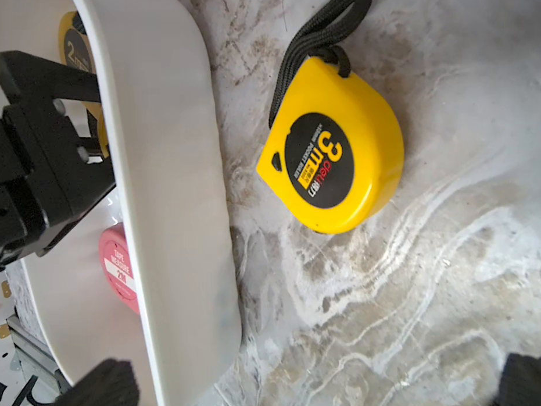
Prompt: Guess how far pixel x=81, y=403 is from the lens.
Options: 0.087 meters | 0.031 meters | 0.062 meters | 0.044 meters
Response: 0.087 meters

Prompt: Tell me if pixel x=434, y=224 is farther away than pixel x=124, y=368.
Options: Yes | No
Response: Yes

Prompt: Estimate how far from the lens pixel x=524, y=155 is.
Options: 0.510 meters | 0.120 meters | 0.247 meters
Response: 0.120 meters

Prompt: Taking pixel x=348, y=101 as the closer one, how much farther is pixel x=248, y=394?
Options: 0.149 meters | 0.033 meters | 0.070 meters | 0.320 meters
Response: 0.149 meters

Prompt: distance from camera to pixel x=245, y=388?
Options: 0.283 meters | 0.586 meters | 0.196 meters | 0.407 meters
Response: 0.283 meters

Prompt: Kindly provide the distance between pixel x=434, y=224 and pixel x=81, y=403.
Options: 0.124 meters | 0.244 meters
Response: 0.124 meters

